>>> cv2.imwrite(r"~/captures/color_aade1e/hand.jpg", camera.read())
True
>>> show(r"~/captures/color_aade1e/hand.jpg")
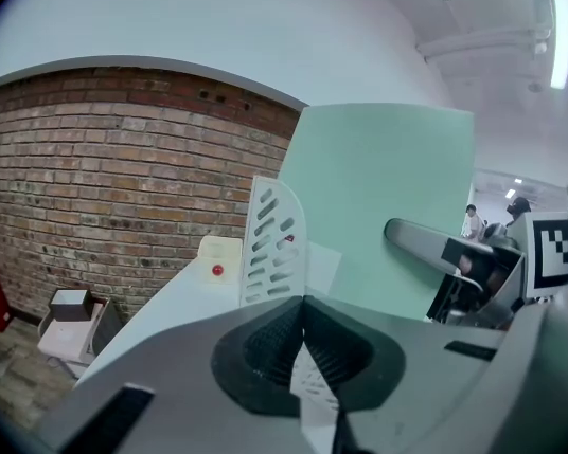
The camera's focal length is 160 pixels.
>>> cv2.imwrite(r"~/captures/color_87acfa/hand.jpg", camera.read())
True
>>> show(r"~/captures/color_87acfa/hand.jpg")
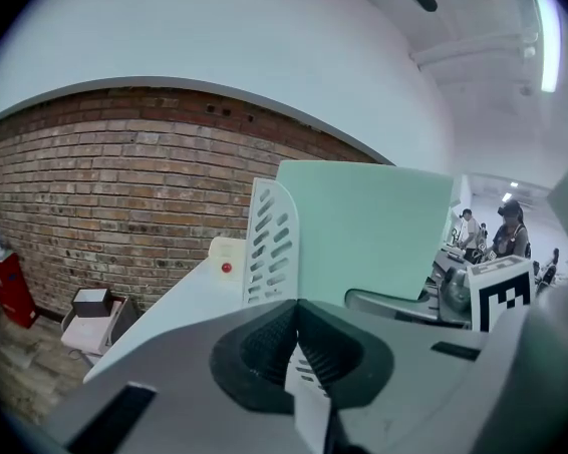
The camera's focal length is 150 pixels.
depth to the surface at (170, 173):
57.1 cm.
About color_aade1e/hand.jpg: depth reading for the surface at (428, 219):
11.4 cm.
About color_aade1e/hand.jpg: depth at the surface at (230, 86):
54.0 cm.
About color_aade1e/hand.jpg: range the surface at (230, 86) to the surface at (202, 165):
37.3 cm.
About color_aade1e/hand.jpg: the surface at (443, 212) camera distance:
10.6 cm.
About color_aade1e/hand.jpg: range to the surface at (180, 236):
66.2 cm.
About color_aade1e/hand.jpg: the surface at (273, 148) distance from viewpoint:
71.3 cm.
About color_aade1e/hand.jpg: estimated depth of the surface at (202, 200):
66.0 cm.
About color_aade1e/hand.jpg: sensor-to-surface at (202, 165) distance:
61.4 cm.
